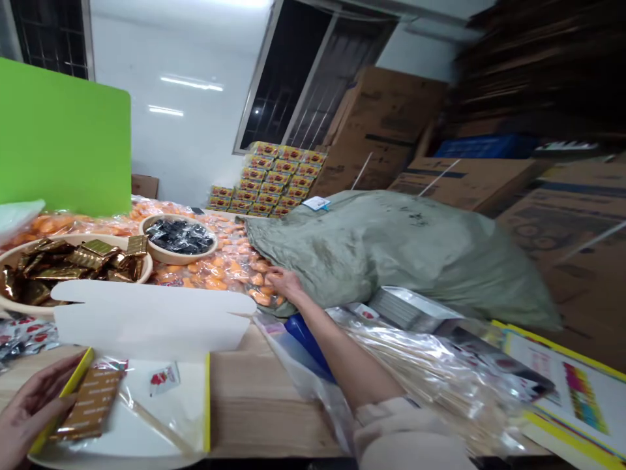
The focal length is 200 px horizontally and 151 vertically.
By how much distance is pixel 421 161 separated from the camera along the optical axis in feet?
7.71

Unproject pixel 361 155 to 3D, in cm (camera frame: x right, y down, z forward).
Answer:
(36.7, -91.2, 214.3)

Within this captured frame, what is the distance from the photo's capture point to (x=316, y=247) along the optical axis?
2.449 feet

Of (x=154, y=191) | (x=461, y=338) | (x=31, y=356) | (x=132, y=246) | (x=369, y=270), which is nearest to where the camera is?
(x=31, y=356)

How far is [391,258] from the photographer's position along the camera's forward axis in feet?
2.19

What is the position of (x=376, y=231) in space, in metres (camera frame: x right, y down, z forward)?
(0.157, -0.012, 0.719)

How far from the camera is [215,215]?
3.416ft

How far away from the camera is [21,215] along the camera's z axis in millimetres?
254

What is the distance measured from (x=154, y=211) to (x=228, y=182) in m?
1.20

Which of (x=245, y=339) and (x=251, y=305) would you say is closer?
(x=251, y=305)

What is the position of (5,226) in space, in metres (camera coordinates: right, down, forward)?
(-0.685, -0.029, 0.222)

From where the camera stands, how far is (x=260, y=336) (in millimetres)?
449

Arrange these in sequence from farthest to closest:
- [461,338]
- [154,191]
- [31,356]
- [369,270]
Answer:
[154,191]
[461,338]
[369,270]
[31,356]

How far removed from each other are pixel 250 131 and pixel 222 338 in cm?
244.2

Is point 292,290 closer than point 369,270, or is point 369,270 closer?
point 292,290

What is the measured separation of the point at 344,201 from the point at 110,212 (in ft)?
3.18

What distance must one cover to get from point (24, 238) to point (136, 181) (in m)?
1.68

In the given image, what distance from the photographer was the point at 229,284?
53.9 centimetres

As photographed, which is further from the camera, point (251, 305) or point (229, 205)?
point (229, 205)

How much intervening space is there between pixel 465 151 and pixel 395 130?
1.926ft

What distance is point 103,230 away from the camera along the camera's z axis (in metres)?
0.41

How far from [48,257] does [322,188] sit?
7.022ft

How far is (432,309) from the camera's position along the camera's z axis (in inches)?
25.98
